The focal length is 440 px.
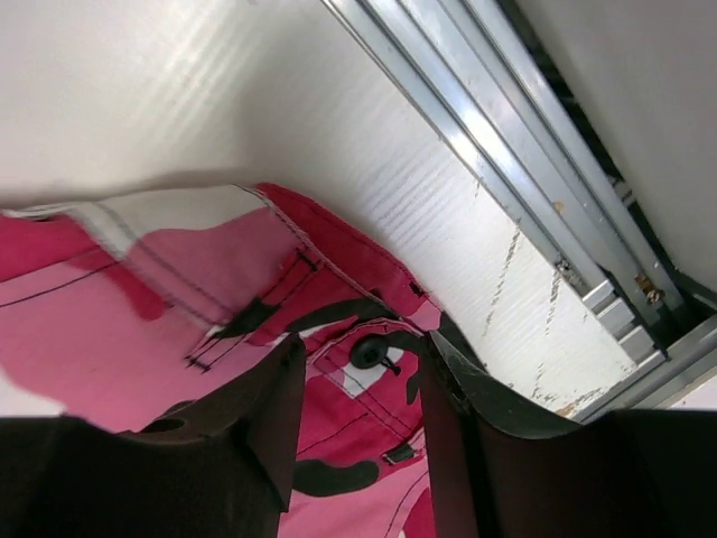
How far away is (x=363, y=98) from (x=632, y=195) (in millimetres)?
181

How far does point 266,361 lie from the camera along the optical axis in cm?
11.4

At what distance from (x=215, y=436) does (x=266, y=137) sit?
12.0 centimetres

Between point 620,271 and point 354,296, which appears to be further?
point 620,271

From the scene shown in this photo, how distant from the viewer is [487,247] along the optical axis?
7.71 inches

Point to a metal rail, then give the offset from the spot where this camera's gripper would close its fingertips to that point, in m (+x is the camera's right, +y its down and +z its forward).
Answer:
(527, 157), offset (0.087, -0.082, 0.072)

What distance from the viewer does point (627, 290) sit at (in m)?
0.283

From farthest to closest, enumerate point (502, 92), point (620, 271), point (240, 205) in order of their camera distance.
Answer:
point (620, 271) → point (502, 92) → point (240, 205)

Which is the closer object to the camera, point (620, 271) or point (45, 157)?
point (45, 157)

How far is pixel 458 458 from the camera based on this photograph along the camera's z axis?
81 mm

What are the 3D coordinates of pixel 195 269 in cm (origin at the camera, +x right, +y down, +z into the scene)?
(-5.6, -0.1, 14.9)

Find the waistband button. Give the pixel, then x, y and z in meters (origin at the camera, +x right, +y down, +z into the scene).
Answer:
(370,354), at (0.004, 0.034, 0.186)

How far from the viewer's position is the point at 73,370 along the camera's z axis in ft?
0.516

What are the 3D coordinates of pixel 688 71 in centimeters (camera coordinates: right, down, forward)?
(11.0, -6.8, 14.4)

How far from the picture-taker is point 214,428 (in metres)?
0.071

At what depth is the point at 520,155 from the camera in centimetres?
21.9

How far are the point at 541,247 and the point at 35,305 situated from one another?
8.66 inches

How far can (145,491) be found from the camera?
4.6 centimetres

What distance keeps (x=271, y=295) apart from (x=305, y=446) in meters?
0.080
